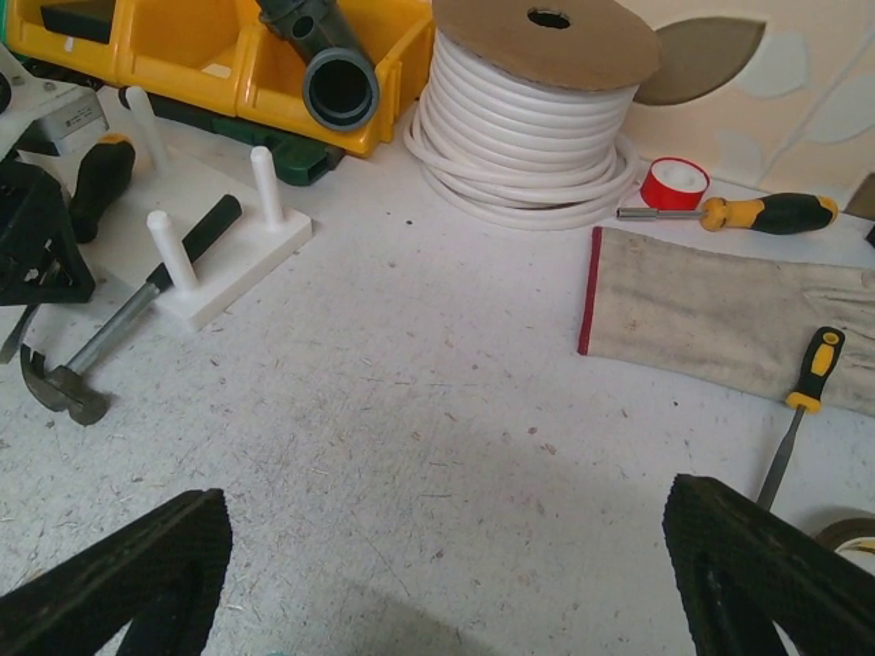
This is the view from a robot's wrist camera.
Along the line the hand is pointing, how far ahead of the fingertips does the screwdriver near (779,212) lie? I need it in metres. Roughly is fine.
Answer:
0.35 metres
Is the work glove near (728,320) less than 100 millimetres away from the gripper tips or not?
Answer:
no
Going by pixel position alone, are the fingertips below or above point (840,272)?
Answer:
below
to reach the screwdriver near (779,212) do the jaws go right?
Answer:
yes
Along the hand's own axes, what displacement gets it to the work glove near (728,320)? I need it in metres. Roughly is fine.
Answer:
right: 0.19 metres, down: 0.08 metres, forward: 0.24 metres
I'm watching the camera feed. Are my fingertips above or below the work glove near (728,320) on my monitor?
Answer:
below
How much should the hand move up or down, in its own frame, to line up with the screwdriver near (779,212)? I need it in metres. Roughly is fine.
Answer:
down: 0.04 metres
